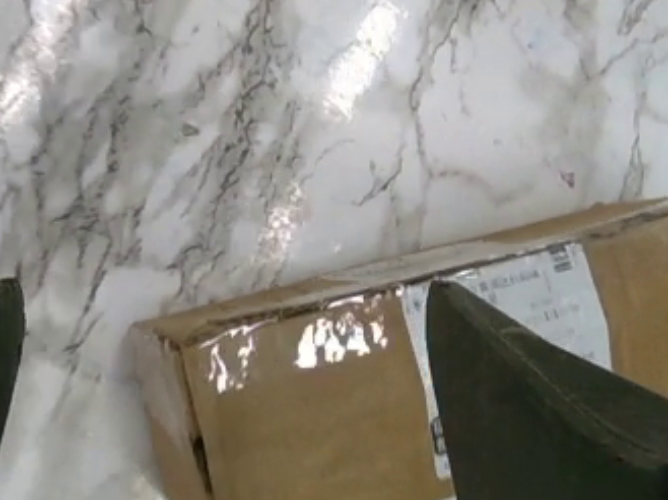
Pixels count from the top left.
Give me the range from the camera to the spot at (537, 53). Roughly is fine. 38 centimeters
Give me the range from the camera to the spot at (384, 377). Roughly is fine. 26 centimeters
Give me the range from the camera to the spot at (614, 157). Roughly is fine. 40 centimeters
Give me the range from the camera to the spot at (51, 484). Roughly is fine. 28 centimeters
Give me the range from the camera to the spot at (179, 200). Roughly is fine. 30 centimeters
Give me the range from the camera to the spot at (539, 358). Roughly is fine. 11 centimeters
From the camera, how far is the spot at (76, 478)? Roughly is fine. 29 centimeters
